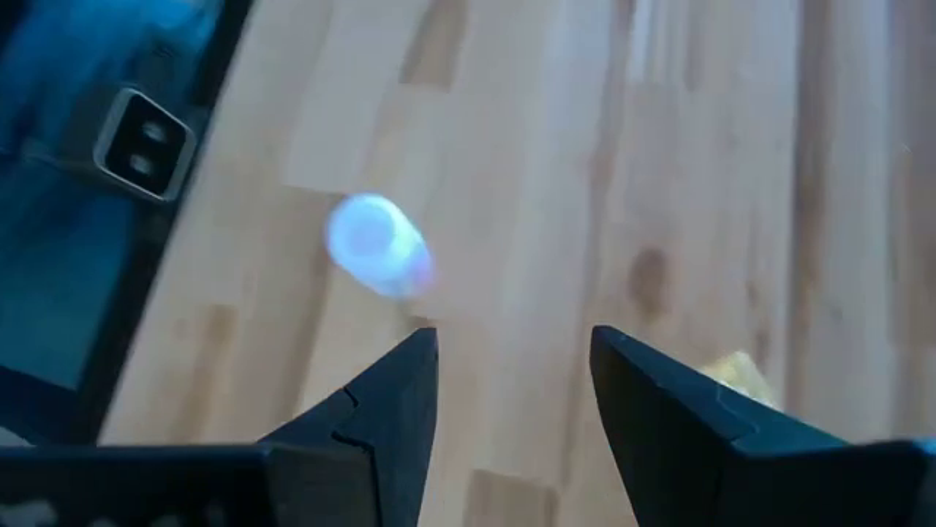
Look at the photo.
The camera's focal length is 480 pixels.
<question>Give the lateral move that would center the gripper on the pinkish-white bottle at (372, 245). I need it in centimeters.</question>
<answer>5 centimeters left.</answer>
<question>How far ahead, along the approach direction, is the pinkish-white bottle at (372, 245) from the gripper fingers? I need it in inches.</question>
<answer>3 inches.</answer>
